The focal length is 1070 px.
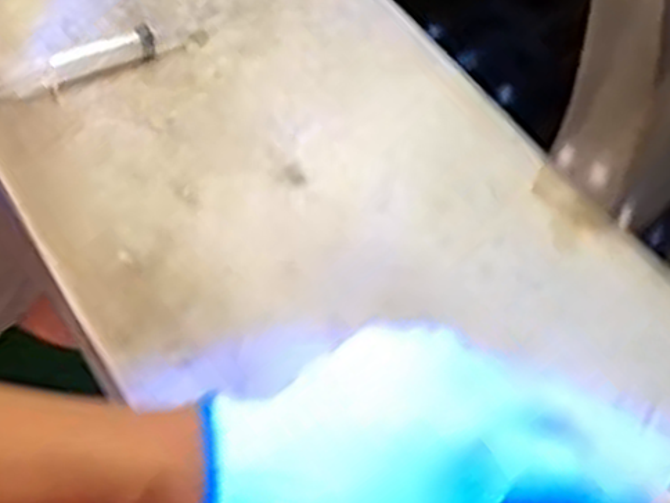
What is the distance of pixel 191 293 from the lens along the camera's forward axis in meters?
0.617

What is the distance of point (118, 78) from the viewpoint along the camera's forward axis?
0.696 m

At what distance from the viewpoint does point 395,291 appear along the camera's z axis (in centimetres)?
62.9

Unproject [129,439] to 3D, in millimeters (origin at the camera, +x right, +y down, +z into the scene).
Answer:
(-84, 76, 439)

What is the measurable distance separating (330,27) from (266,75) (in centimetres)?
6.2

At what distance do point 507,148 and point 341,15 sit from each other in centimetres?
15.3

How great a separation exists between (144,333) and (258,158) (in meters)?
0.143

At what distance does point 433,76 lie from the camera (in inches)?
28.35

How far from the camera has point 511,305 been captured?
630 millimetres

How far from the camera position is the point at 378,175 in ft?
2.202

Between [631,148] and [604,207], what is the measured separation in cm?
5.0

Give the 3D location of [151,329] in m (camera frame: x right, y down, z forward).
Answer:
(-0.103, 0.043, 0.598)

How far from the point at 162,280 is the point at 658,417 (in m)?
0.273

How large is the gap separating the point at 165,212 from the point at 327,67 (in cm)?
16.4

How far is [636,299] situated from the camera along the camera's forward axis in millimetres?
642

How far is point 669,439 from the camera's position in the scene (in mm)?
591

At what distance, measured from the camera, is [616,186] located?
2.213 feet

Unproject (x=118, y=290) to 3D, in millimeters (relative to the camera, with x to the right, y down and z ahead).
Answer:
(-125, 22, 613)
